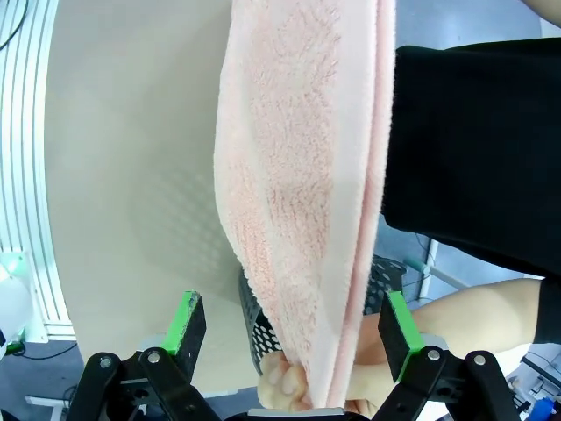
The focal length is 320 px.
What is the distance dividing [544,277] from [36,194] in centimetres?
92.9

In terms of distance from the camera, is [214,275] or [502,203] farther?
[214,275]

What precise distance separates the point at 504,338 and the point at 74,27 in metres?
0.770

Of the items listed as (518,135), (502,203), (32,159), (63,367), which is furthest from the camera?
(63,367)

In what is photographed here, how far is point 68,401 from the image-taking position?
139.4 centimetres

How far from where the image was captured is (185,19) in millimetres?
433

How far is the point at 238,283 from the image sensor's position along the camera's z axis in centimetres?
56.7

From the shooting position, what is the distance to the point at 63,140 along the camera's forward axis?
0.417m

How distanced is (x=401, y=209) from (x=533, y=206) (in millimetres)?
295

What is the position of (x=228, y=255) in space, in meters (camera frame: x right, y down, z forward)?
(-0.096, 0.071, 0.556)

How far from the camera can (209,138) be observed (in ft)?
1.631

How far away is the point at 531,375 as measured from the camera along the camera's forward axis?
8.852ft

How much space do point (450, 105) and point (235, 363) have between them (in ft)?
2.100

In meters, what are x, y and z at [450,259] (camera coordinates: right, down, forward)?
(1.240, 0.317, 2.088)

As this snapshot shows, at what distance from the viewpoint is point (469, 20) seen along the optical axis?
64.28 inches

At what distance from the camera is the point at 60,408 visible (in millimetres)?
1350

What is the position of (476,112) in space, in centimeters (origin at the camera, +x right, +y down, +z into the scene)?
(29.0, -15.4, 39.4)

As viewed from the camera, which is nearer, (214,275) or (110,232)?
(110,232)

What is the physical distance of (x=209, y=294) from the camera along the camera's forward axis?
1.847ft

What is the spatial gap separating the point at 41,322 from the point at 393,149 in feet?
2.890

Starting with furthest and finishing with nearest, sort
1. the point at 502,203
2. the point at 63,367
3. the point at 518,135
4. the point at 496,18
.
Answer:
the point at 496,18, the point at 63,367, the point at 502,203, the point at 518,135

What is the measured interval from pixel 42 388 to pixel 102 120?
75.66 inches
